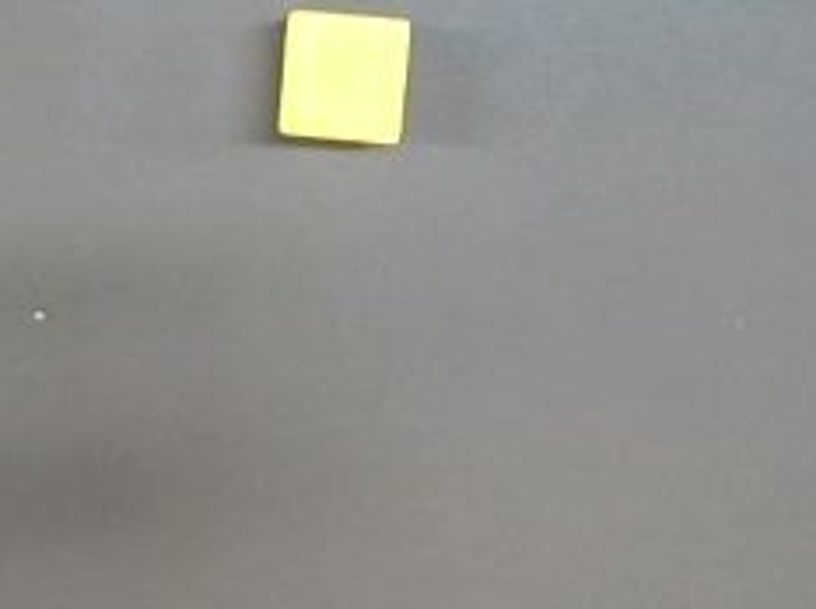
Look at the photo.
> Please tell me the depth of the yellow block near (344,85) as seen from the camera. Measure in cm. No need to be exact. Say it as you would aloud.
Fifty-six centimetres
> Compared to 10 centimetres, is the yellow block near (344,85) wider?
No
